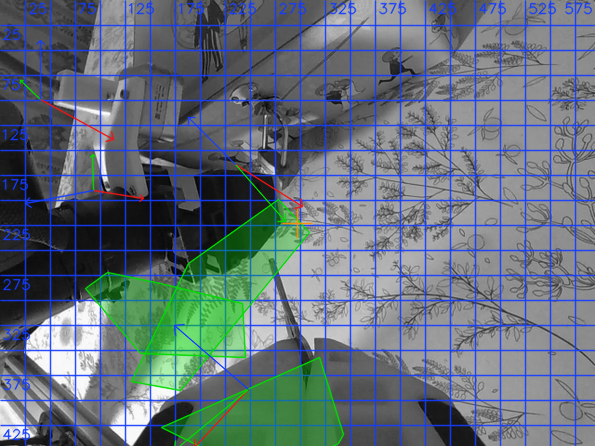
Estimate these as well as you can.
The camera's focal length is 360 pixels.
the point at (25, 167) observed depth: 14.0 cm
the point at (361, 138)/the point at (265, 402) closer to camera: The point at (265, 402)
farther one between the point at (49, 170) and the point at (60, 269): The point at (49, 170)
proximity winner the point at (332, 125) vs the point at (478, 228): The point at (478, 228)
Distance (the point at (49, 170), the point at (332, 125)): 63.3 cm
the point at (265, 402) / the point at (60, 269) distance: 16.3 cm
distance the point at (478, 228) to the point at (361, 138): 10.4 cm
